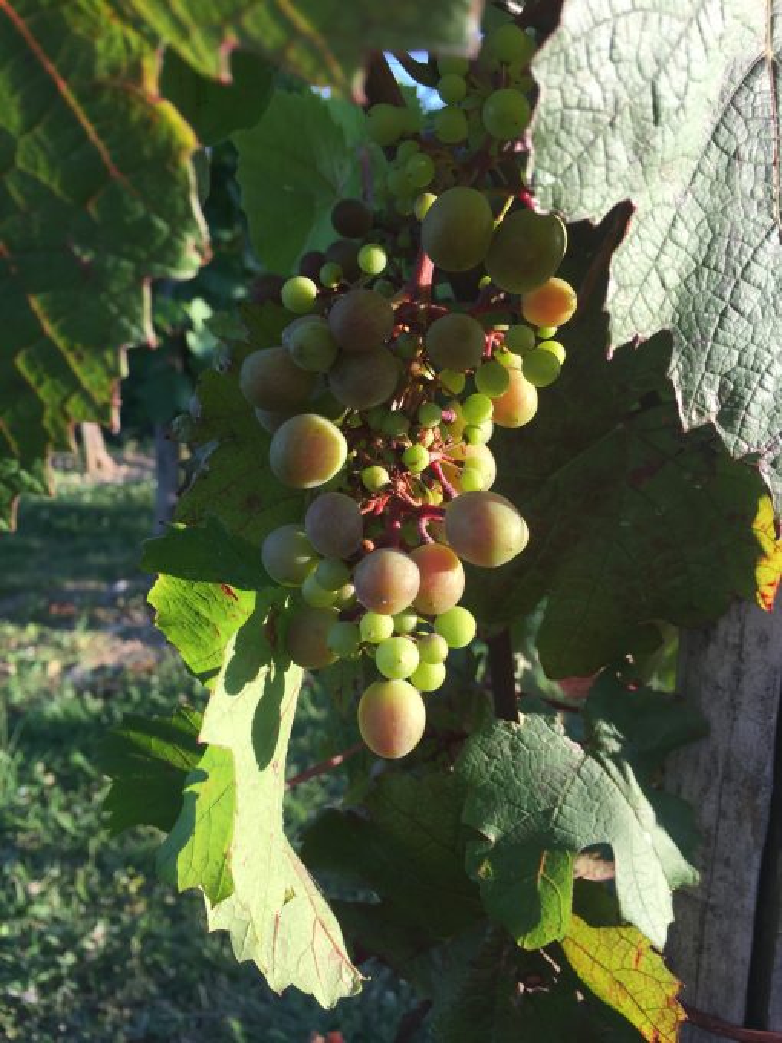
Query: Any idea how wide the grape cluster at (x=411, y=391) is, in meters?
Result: 0.065 meters
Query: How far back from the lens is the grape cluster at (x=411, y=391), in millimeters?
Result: 359 millimeters
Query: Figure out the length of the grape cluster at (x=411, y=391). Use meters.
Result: 0.158 meters
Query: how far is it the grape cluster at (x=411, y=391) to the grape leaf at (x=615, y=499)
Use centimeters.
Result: 9.3 centimeters
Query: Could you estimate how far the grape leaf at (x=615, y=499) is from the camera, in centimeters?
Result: 43.0 centimeters
